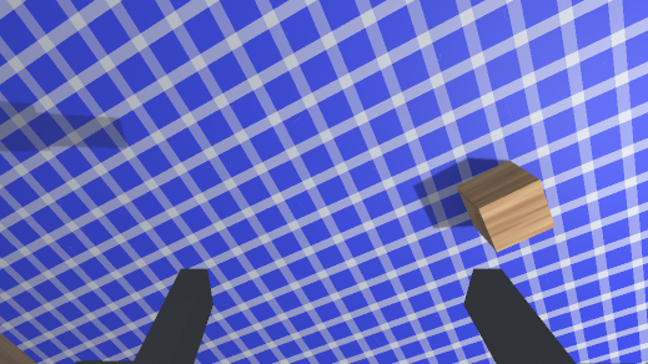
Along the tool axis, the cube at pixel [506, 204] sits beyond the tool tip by 12 centimetres.
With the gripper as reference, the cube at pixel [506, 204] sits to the right.
